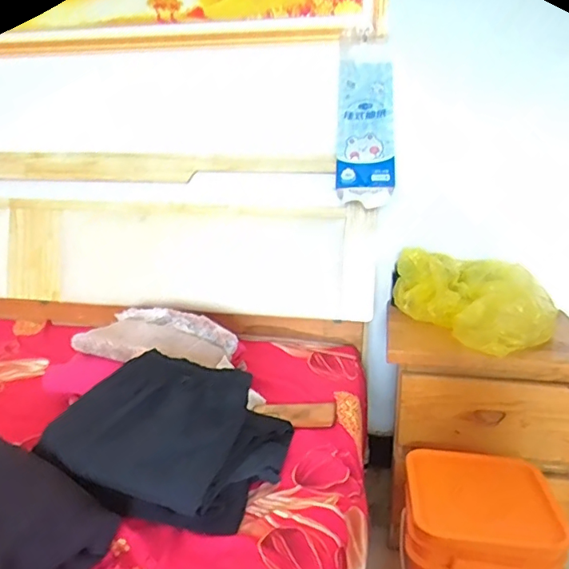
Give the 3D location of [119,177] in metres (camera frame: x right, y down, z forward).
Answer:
(-0.426, -0.278, 1.368)

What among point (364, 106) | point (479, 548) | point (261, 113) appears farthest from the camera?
point (261, 113)

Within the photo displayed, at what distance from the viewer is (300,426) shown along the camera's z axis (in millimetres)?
927

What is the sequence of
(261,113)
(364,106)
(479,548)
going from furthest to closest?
(261,113) > (364,106) > (479,548)

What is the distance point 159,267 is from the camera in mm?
1367

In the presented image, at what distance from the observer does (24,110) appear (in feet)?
4.838

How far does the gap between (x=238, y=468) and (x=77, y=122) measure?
3.749 ft

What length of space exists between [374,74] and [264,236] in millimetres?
454

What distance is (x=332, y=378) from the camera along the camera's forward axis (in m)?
1.120

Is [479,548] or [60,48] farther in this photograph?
[60,48]

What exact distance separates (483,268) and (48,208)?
1.086 meters

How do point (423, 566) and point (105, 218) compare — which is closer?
point (423, 566)

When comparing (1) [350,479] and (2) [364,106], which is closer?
(1) [350,479]

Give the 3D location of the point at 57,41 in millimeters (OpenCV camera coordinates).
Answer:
(-588, -628, 1371)

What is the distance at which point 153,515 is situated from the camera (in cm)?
73.7

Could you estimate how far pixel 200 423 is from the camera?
772 millimetres

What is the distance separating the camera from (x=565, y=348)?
1.079 metres

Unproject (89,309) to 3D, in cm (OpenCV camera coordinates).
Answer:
(-51.7, 6.7, 140.7)

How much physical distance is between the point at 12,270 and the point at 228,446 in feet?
3.134

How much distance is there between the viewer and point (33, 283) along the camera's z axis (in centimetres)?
139.9

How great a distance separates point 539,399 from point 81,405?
0.824m

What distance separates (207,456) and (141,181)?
839mm

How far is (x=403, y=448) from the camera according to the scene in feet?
3.567
